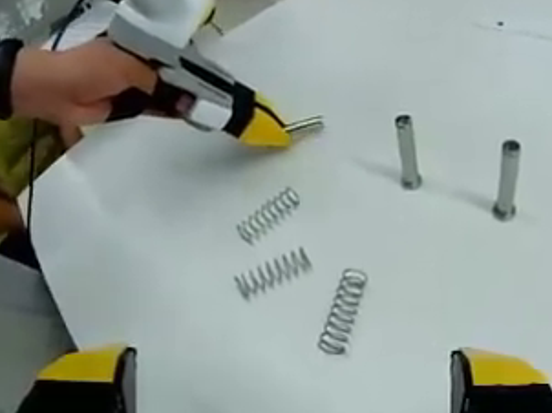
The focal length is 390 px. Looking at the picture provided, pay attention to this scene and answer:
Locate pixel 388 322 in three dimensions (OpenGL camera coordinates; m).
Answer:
(0.065, -0.068, -0.211)

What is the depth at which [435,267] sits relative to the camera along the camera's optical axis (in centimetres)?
22.3

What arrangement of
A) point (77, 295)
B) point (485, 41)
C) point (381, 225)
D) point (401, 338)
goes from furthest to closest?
point (485, 41)
point (77, 295)
point (381, 225)
point (401, 338)

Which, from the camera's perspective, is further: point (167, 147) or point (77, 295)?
point (167, 147)

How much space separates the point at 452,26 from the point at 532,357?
1.433 ft

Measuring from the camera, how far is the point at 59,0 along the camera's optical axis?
444.7 cm

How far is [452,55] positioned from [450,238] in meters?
0.264

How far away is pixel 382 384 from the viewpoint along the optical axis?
0.186m

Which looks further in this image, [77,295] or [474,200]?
[77,295]

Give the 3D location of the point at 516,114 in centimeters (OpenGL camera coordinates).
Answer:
(21.3, 8.0, -28.9)

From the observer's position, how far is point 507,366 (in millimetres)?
88

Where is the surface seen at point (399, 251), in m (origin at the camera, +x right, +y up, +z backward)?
(0.080, -0.030, -0.242)

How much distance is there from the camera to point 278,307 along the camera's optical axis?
24.3 cm

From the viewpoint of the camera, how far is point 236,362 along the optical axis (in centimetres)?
22.4

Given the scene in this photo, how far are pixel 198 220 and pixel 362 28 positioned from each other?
38.3cm

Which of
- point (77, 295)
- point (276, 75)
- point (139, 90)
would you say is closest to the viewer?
point (139, 90)

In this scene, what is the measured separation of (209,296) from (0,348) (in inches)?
8.12

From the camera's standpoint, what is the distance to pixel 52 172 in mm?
529

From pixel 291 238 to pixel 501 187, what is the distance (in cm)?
15.1

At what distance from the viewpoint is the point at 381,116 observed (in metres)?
0.349

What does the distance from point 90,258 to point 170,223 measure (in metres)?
0.093

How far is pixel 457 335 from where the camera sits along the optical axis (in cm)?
18.9

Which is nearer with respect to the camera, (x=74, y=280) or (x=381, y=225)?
(x=381, y=225)
